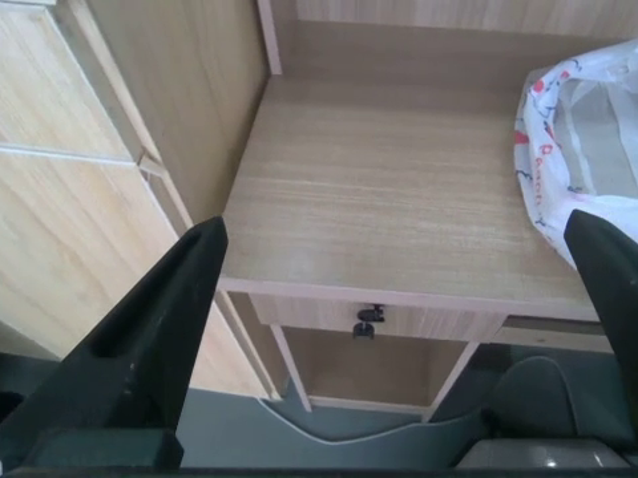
Depth to the surface at 76,144, please. A rough figure will do.
About 0.38 m
Tell me the distance from the viewpoint to the bag located at 613,133. A rough figure will do.
About 0.53 m
Compared with the surface at 604,252, is the surface at 395,214 farther from the camera? Answer yes or no.
Yes
does the surface at 342,437 sit further than 0.6 m away from the lens
Answer yes or no.
Yes
